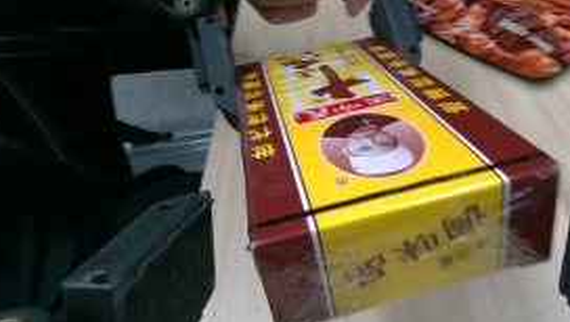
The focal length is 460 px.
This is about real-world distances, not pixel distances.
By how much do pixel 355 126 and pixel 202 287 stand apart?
5.1 centimetres

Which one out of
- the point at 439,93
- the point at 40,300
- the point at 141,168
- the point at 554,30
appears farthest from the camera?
the point at 141,168

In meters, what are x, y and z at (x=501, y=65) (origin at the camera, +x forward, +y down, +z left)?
(0.291, -0.064, -0.145)

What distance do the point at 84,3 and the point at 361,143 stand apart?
0.318m

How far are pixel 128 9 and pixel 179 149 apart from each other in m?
0.979

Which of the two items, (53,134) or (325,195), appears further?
(53,134)

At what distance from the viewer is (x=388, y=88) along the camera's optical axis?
0.126m

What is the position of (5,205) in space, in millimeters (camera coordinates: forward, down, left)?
(357, 33, 201)

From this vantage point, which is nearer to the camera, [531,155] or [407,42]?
[531,155]

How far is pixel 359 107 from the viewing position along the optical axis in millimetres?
119

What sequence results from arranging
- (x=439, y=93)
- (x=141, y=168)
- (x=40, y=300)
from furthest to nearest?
(x=141, y=168)
(x=40, y=300)
(x=439, y=93)

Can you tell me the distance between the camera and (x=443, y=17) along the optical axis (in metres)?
0.342

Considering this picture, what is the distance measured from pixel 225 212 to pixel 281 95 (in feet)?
0.447

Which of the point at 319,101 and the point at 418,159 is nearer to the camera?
the point at 418,159

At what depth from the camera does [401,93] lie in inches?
4.80

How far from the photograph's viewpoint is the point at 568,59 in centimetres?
27.8

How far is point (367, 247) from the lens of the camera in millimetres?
82

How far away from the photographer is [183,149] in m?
1.333

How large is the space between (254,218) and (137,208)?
0.316 m

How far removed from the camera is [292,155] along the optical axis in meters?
0.104

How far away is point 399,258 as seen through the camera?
0.276 feet

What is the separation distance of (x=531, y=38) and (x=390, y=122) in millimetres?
248

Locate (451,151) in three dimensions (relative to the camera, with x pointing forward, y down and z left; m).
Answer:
(0.091, -0.002, -0.035)
